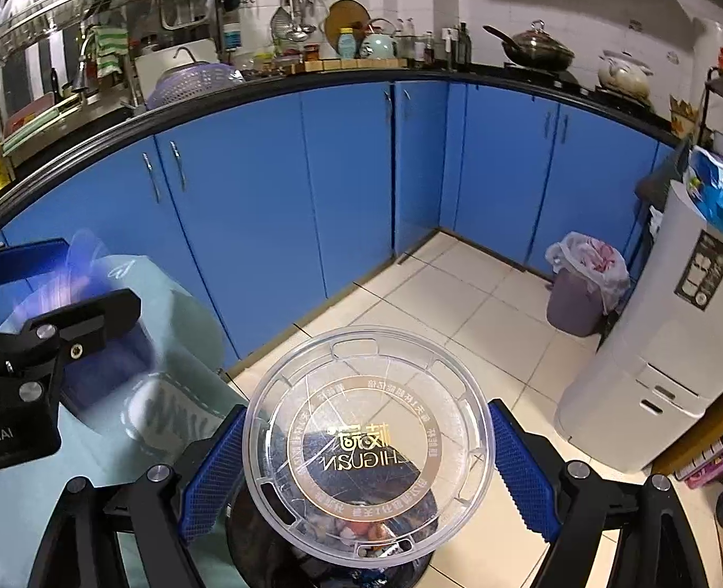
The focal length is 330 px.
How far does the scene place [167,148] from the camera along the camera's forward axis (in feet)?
1.727

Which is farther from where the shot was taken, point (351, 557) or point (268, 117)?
point (268, 117)

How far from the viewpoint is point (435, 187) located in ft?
4.396

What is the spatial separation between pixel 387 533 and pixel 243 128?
76.7cm

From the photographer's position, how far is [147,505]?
53 mm

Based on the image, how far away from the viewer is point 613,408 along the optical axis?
0.563 metres

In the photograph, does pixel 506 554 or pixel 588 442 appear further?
pixel 588 442

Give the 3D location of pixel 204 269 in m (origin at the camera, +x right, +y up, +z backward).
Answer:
(-0.380, 0.065, -0.726)

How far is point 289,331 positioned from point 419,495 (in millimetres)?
1009

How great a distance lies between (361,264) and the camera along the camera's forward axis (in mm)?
1209

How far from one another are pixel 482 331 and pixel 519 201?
54.7cm

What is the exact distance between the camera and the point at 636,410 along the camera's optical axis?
0.512m

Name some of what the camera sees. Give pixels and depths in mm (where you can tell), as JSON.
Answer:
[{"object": "clear round lid", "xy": [368, 445]}, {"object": "bin", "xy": [273, 572], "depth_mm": 324}]

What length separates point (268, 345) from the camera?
101.3 centimetres

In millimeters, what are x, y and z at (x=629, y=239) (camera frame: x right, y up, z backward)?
(960, 218, -864)

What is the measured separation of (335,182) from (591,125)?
0.882 meters

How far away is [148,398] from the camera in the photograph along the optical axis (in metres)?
0.222

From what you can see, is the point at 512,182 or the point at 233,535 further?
the point at 512,182
